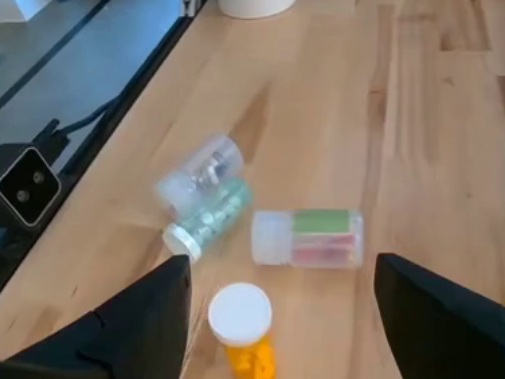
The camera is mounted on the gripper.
Q: Is the robot's tool lined up with the orange bottle at pixel 243,338, allowing 1.6 in of error?
A: No
Q: Quick sanity check: is the green bottle at pixel 308,238 closer than 6.5 in to the end effector tips?
A: Yes
Q: What's the range from the camera to the orange bottle at pixel 243,338?
A: Approximately 6.7 in
